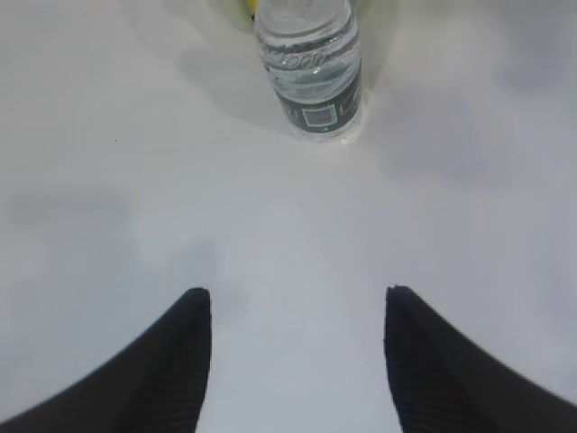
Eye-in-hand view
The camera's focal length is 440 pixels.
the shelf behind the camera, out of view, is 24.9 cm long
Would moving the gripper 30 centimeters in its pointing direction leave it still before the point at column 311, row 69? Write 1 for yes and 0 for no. 0
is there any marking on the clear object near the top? yes, there's a small light square outline on its dark lower end.
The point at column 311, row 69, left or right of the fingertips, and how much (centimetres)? right by 1
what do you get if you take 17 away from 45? 45 minus 17 is 28.
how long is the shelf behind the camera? 24.9 cm
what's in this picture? a pale flat surface seen from above, with a clear, shiny cylindrical object near the top and two dark gripper fingers at the bottom.
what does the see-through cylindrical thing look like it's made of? it looks like clear plastic or glass.
